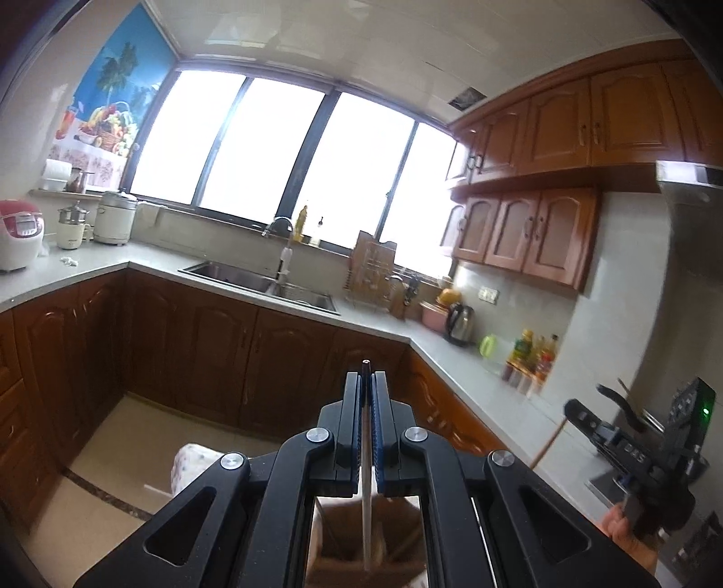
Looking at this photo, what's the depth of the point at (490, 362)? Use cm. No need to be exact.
Roughly 113 centimeters.
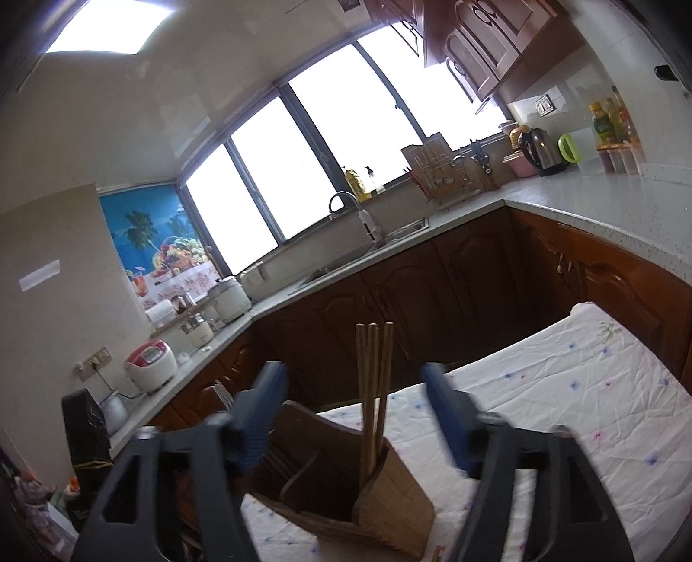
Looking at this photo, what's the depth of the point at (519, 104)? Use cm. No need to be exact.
Roughly 105 centimeters.
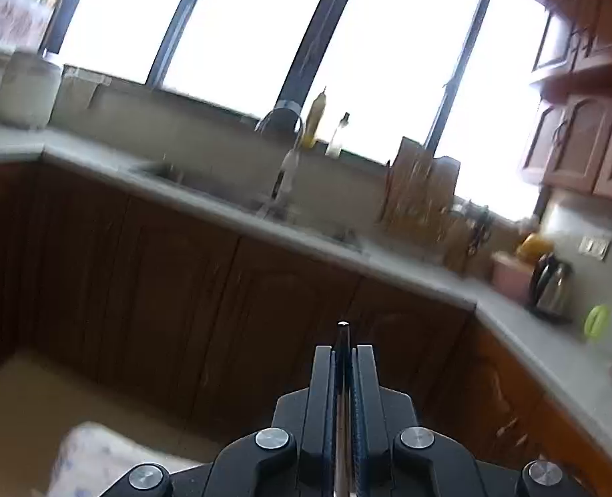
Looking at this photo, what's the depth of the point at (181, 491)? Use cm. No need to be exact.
Roughly 7 centimeters.
